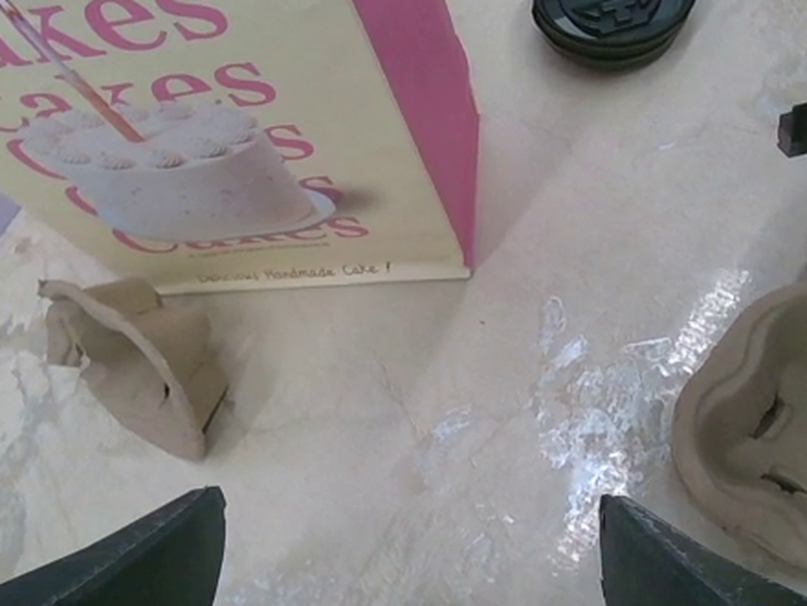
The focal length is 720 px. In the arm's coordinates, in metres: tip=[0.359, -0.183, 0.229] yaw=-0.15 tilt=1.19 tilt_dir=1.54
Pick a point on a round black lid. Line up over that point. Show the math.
Round black lid: at (609, 10)
Where the gripper would land: (554, 583)
Error right in the image: about 0.051 m
Error up in the image: about 0.309 m
Image right, in the arm's axes = (cos(yaw), sin(yaw)) = (cos(-0.15), sin(-0.15)) = (0.989, -0.149)
Image up, in the arm's axes = (-sin(yaw), cos(yaw)) = (0.149, 0.989)
Move = error right * image right + error up * image up = 0.051 * (0.989, -0.149) + 0.309 * (0.149, 0.989) = (0.096, 0.298) m
Goal = tip + move = (0.359, -0.183) + (0.096, 0.298) = (0.455, 0.115) m
Length of the move = sqrt(0.096^2 + 0.298^2) = 0.313 m
Lined up already (within 0.02 m)? 0.313 >= 0.02, so no
